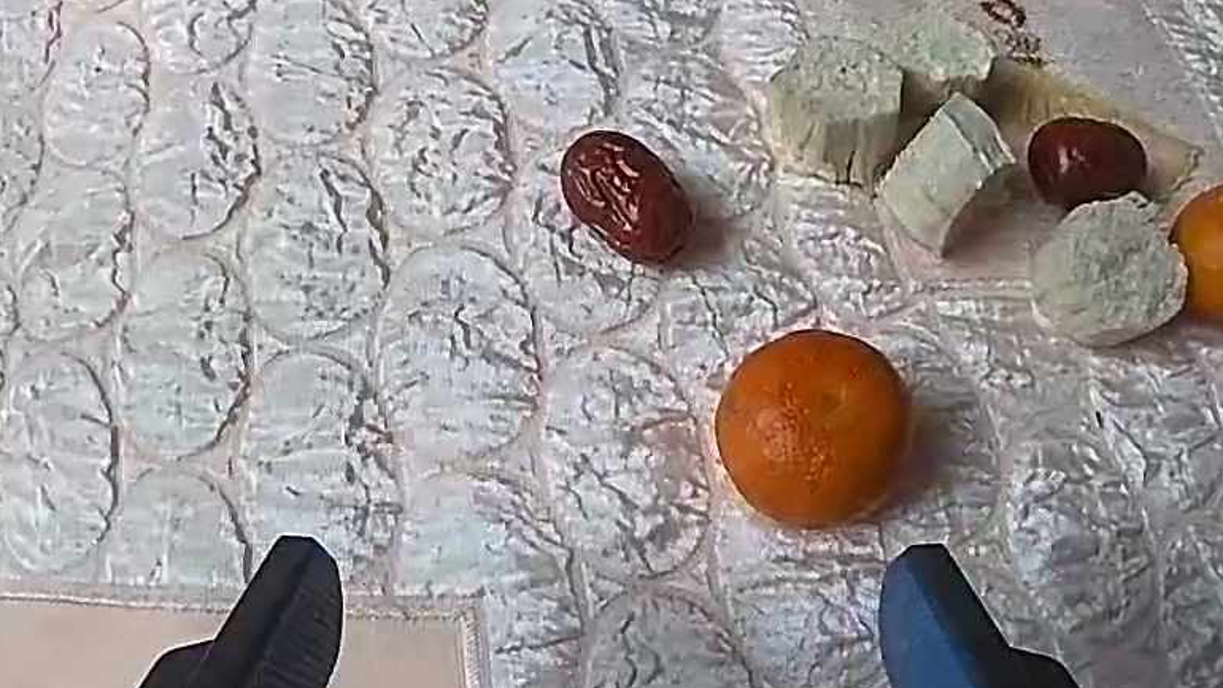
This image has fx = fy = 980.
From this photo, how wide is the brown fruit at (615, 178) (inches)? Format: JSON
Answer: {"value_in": 0.7}
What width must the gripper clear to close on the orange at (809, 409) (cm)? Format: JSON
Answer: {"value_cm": 3.1}
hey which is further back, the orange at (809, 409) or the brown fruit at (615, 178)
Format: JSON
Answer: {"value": "brown fruit"}
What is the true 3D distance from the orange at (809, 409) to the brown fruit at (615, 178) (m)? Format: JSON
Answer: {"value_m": 0.057}
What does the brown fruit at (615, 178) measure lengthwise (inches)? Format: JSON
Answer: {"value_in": 1.1}
